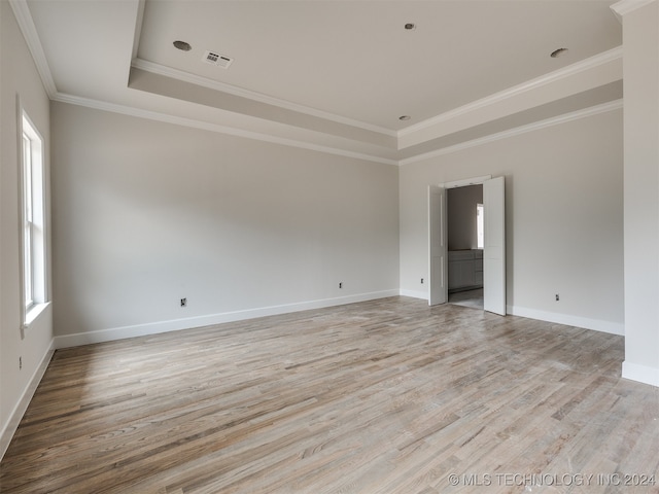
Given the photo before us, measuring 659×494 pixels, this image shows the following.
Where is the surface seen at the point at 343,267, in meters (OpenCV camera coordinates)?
(0.25, 0.37, 5.82)

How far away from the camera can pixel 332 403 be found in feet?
7.64

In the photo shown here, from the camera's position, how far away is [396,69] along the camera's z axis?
354 cm

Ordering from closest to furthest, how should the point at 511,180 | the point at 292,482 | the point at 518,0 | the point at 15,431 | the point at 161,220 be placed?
the point at 292,482
the point at 15,431
the point at 518,0
the point at 161,220
the point at 511,180

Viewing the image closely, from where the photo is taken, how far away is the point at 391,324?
14.5 feet

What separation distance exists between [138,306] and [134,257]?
1.99 ft

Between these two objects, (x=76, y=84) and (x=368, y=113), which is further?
(x=368, y=113)

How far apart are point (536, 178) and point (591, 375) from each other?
2866 millimetres

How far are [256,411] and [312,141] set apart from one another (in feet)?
13.6

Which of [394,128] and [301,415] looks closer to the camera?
[301,415]

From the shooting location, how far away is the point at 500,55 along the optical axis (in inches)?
129

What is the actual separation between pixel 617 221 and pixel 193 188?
538cm

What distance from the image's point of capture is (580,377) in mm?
2719

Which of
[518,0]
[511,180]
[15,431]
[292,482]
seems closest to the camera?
[292,482]

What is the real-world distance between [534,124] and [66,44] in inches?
213

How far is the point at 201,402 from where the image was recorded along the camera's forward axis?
238cm

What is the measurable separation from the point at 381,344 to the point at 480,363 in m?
1.03

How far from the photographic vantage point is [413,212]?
20.8 feet

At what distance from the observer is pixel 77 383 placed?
8.87 feet

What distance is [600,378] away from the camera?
2697mm

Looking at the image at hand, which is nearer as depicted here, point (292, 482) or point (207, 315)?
point (292, 482)

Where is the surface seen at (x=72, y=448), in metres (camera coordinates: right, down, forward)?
(-1.50, 1.17, 1.86)

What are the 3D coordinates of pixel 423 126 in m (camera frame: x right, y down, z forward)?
(1.54, -1.98, 5.23)
